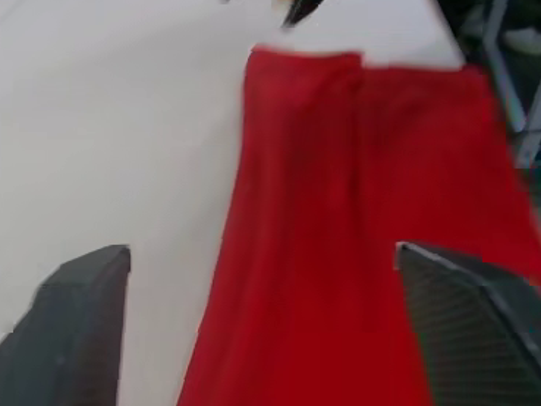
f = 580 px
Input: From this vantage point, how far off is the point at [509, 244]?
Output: 251 mm
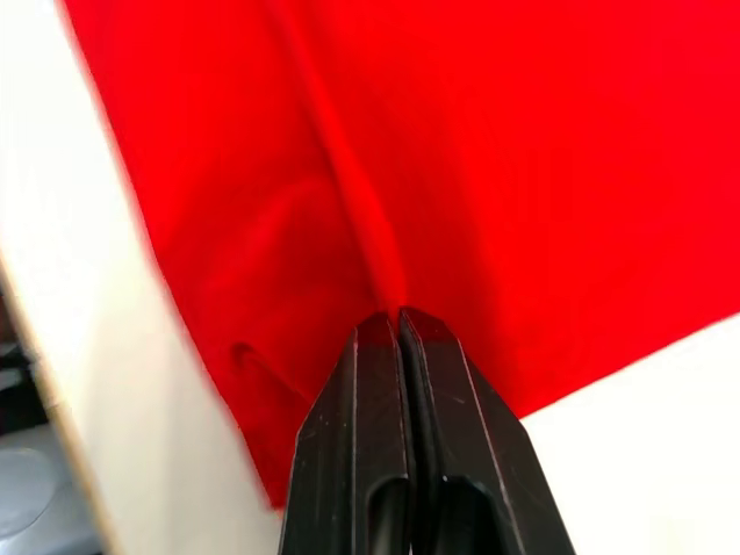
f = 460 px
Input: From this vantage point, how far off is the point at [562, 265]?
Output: 106 mm
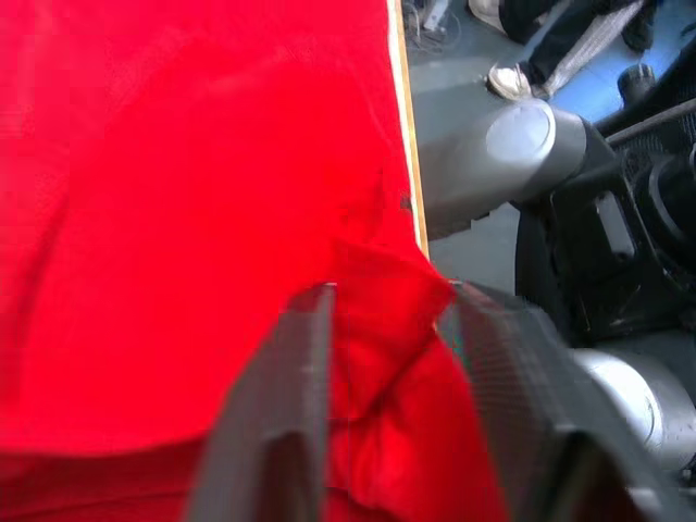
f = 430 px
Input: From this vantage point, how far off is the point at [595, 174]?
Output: 331 mm
